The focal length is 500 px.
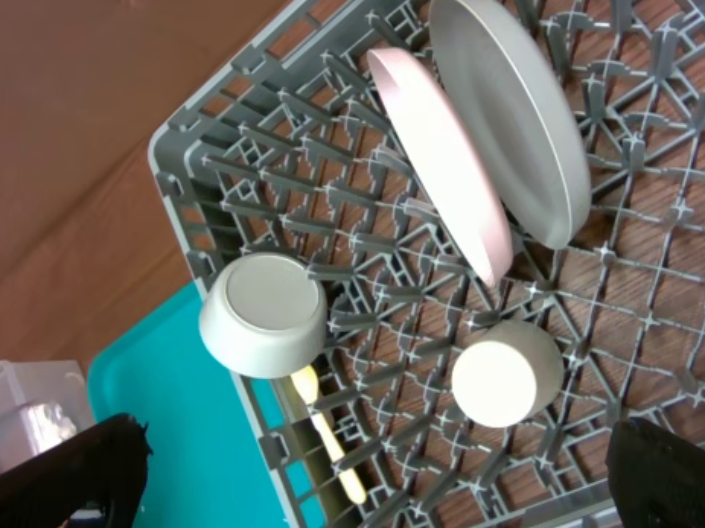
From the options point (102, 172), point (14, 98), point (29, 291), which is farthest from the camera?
point (29, 291)

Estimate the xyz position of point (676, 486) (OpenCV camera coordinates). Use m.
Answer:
(0.049, 0.034, 0.072)

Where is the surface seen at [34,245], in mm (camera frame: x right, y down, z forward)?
(-496, -29, 792)

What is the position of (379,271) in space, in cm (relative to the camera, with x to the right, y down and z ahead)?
(2.7, 0.7, 48.0)

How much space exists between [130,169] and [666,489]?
2.400 ft

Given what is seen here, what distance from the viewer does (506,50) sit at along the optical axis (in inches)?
9.59

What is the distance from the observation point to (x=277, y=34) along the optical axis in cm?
45.6

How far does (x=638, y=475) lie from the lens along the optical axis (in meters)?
0.082

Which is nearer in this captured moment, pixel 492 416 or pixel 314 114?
pixel 492 416

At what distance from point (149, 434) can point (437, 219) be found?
464 mm

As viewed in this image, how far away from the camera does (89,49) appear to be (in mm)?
531

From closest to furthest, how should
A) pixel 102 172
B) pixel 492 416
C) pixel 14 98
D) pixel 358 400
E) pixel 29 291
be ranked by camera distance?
pixel 492 416
pixel 358 400
pixel 14 98
pixel 102 172
pixel 29 291

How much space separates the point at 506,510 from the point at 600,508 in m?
0.093

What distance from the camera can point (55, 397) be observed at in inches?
25.68

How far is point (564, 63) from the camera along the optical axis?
40.2 centimetres

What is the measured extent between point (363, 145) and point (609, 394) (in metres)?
0.322

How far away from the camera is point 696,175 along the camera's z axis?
0.354 metres

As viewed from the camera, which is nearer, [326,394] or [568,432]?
[568,432]

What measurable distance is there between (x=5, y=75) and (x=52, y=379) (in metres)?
0.377

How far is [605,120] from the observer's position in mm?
392

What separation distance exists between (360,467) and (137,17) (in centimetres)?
51.2

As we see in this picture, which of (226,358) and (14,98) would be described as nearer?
(226,358)

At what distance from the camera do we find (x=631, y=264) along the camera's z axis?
0.374m
